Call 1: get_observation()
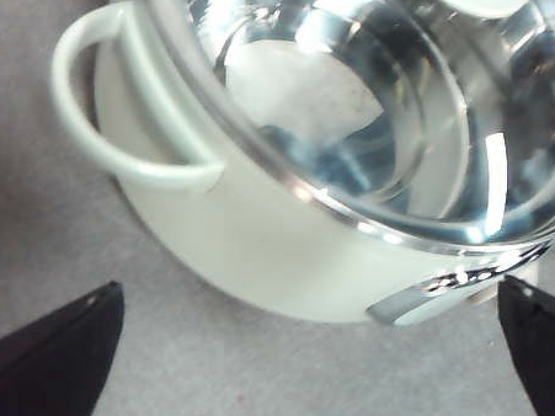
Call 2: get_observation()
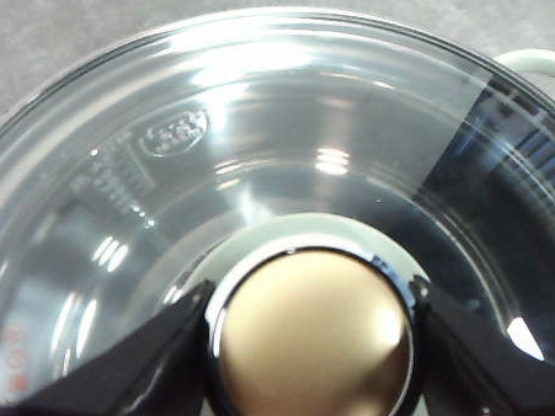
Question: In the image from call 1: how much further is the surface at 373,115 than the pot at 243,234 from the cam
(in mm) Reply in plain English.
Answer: By about 156 mm.

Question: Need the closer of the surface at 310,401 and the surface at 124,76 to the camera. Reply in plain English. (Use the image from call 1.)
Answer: the surface at 124,76

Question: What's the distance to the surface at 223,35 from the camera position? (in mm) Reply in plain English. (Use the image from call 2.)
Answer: It's about 190 mm away.

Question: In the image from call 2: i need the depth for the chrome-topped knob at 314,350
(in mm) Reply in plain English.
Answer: Looks like 112 mm.

